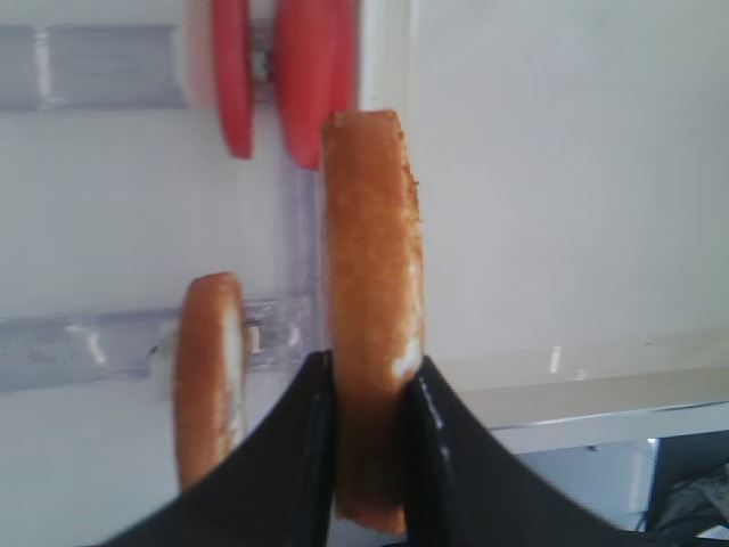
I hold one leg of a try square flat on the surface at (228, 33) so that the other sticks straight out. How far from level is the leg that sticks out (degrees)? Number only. 67
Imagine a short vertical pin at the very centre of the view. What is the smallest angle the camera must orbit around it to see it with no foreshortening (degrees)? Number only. 70
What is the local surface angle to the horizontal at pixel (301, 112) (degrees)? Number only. 65
